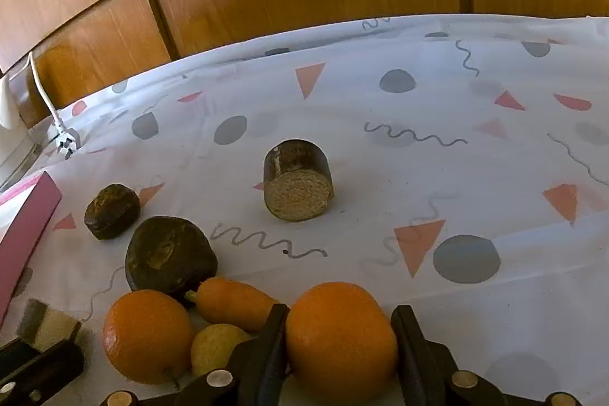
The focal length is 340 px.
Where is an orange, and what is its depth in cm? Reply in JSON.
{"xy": [341, 338], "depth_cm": 9.4}
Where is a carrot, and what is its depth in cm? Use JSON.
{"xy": [224, 300], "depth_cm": 12.6}
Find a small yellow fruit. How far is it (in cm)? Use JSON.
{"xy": [214, 343], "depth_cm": 10.7}
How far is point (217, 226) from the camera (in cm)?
18.1
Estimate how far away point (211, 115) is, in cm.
26.7
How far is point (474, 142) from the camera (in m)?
0.198
